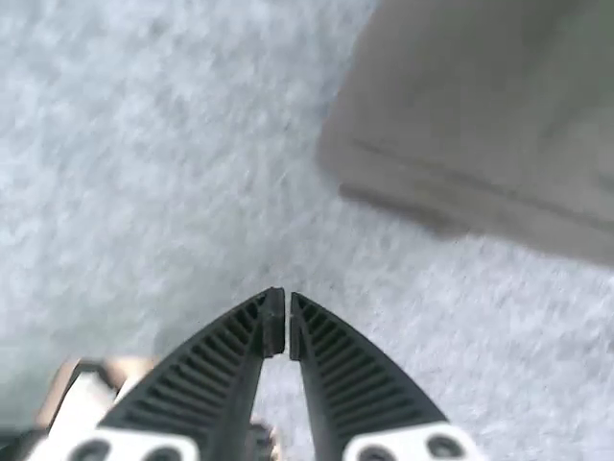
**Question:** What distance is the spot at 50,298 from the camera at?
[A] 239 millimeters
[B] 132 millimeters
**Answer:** A

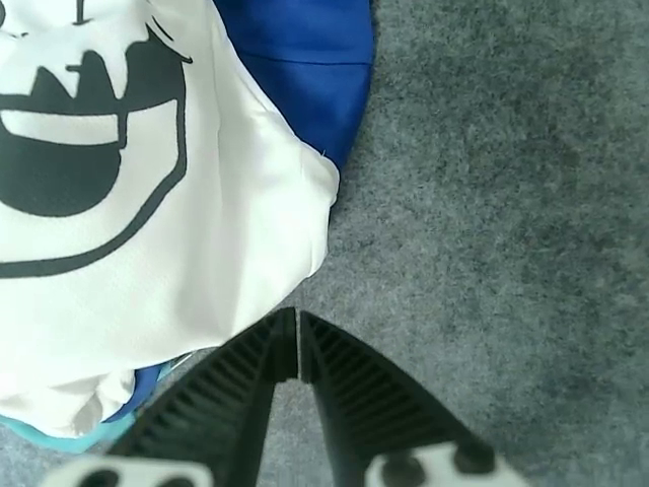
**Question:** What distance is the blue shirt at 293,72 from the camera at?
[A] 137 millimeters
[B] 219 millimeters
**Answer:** B

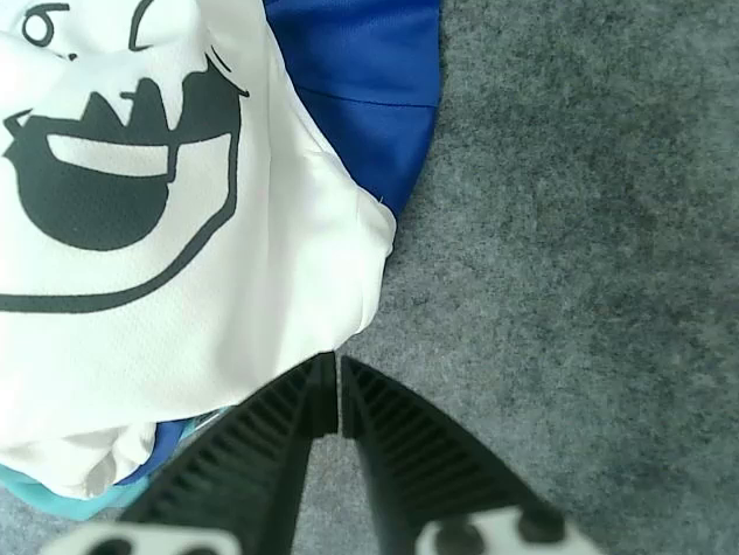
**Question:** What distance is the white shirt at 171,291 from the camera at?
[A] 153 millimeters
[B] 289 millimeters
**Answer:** A

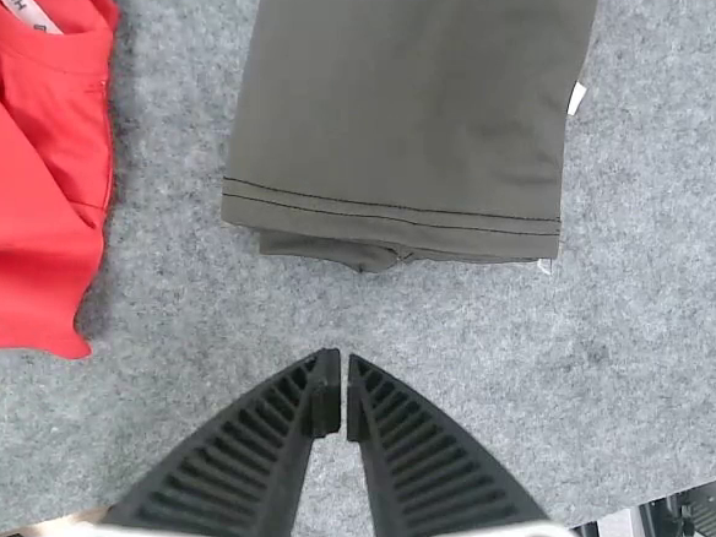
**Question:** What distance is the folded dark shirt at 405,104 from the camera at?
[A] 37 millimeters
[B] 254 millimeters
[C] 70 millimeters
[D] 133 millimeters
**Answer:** B

